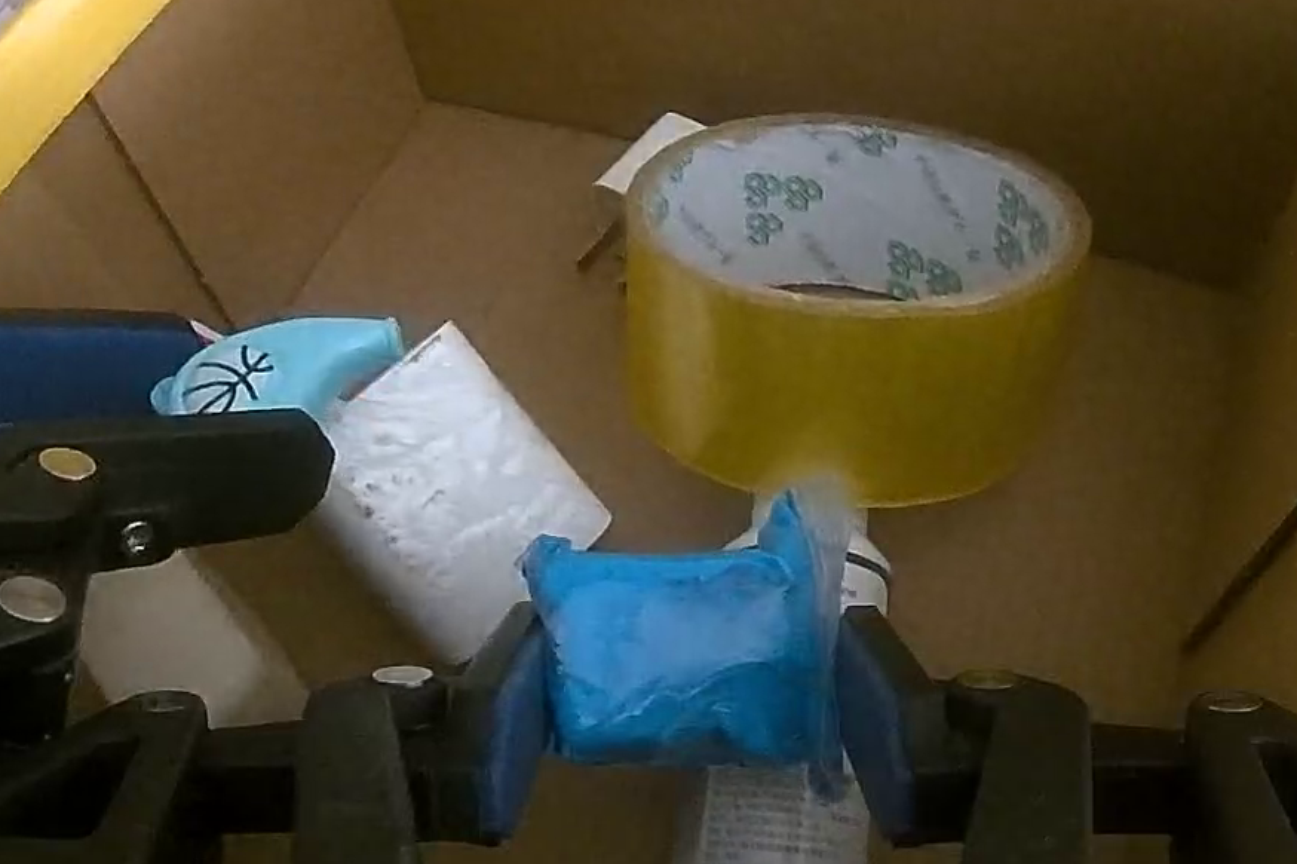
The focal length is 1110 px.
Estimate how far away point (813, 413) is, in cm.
19.4
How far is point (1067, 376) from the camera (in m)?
0.243
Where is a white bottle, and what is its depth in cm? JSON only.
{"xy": [769, 851], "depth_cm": 15.7}
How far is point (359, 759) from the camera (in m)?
0.078
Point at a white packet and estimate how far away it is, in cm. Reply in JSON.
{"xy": [457, 517], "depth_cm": 19.8}
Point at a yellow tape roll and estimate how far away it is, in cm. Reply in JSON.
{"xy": [851, 309], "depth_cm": 18.0}
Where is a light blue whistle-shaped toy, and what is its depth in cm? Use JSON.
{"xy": [279, 368], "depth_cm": 15.9}
